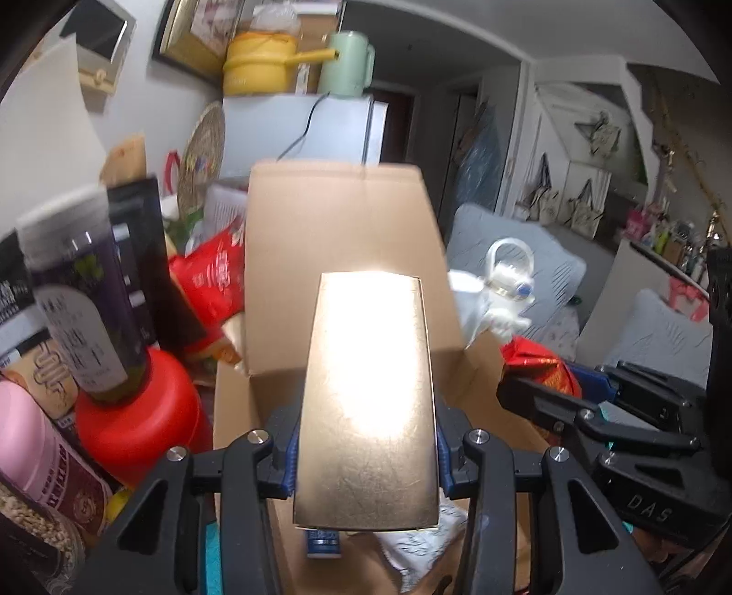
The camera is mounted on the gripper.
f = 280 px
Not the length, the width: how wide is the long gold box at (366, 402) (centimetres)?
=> I'd estimate 4.4 centimetres.
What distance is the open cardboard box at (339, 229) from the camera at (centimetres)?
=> The camera is 29.5 centimetres from the open cardboard box at (339, 229).
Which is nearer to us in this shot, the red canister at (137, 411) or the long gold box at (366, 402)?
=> It looks like the long gold box is nearer.
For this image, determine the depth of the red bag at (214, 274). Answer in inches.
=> Looks like 13.1 inches.
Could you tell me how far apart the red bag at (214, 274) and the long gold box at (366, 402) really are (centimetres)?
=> About 32.5 centimetres apart.
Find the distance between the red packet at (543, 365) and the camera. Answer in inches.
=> Approximately 5.1 inches.
